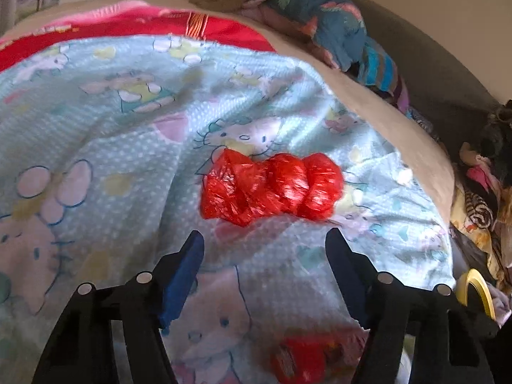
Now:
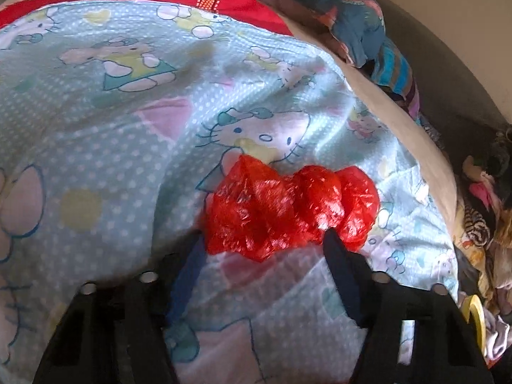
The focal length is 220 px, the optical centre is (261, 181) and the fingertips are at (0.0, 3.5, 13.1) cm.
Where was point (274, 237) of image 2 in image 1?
[252, 205]
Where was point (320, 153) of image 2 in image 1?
[295, 148]
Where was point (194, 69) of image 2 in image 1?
[187, 92]
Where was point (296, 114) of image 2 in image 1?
[270, 118]
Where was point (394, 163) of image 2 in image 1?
[369, 151]
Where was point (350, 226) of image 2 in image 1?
[313, 196]
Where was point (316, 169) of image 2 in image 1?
[283, 155]
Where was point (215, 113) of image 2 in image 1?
[206, 123]
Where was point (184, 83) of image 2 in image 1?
[181, 103]
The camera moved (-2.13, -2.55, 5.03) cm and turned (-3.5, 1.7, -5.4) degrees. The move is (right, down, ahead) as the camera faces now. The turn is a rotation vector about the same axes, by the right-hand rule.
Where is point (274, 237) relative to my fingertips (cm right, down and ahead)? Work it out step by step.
Match in image 1: (252, 205)
Lens distortion: small
Corrected for the turn = (252, 205) rotated by (3.5, -1.7, 5.4) degrees = (244, 190)
Parallax in y = 190 - 237 = -47 px
Pixels from centre = 190 - 181 = 9 px
Depth = (focal length * move down - pixels from centre * move ahead) / parallax = (220 * (-2.55) - 9 * 5.03) / (-47) = (-561 - 45.27) / (-47) = -606.27 / (-47) = 12.9 cm
Right of the camera = (x - centre x) * depth / focal length = (274 - 261) * 12.9 / 220 = 0.8 cm
Down from the camera = (y - centre y) * depth / focal length = (237 - 181) * 12.9 / 220 = 3.3 cm
From the fingertips = (right, down, depth) - fingertips = (0.8, 3.3, 12.9) - (0.0, 3.5, 13.1) = (0.8, -0.2, -0.2) cm
Between the fingers? yes
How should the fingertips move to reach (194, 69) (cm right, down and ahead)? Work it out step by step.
Match in image 1: (187, 92)
Lens distortion: too large to triangulate
Depth: about 16.4 cm
Right of the camera: about -5.7 cm
Down from the camera: about -9.5 cm
From the fingertips = (right, down, depth) - fingertips = (-5.7, -9.5, 16.4) - (0.0, 3.5, 13.1) = (-5.7, -13.0, 3.3) cm
Between the fingers? no
